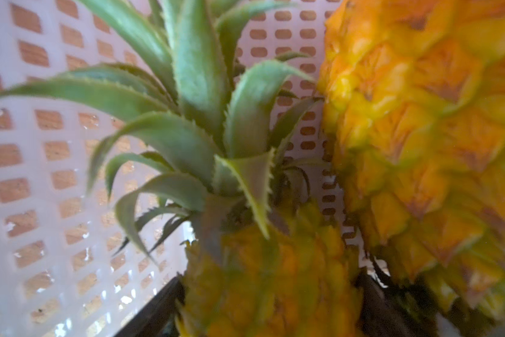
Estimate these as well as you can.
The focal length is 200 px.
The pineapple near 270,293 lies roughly 3 cm from the fingertips.
